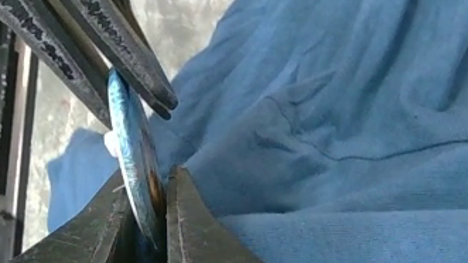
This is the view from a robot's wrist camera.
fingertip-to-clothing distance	10 cm.
